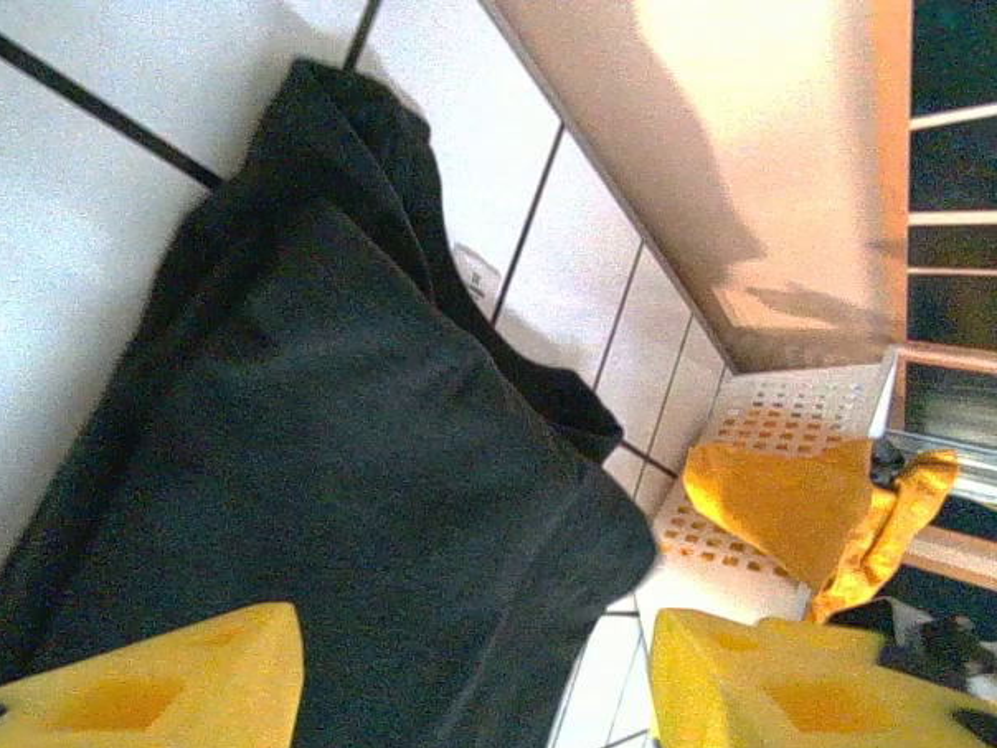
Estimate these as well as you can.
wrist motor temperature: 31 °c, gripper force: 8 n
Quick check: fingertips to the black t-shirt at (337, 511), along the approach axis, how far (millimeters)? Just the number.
80
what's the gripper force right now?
the gripper force is 8 n.
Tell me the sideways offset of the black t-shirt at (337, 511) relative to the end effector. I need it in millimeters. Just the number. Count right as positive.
-38
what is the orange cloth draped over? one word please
basket
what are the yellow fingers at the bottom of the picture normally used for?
they're used for gripping and picking things up.
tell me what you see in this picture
a black garment is spread out on a white tiled surface, with an orange cloth hanging over a white basket with holes and two yellow gripper fingers in front.
